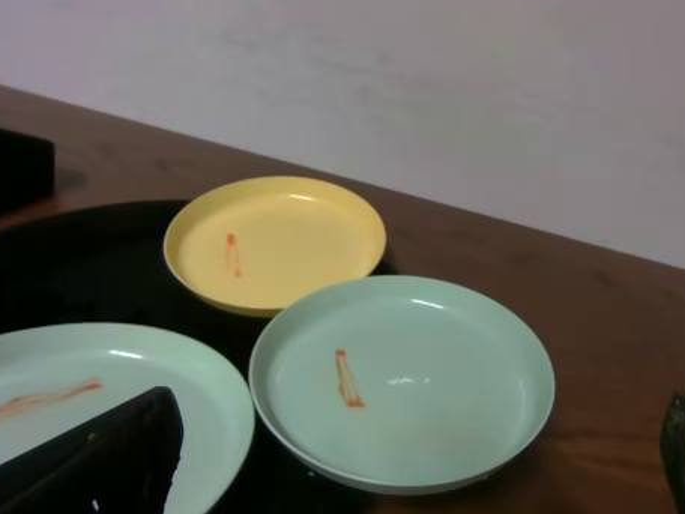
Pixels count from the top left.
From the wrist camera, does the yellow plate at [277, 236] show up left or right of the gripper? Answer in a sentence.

Compared with the jaws, the yellow plate is off to the left.

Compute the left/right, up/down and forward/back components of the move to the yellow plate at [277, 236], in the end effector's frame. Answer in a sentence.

The hand-frame displacement from the fingertips to the yellow plate at [277, 236] is 5.0 in left, 3.8 in down and 13.1 in forward.

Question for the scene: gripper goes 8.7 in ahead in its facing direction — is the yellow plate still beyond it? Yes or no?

yes

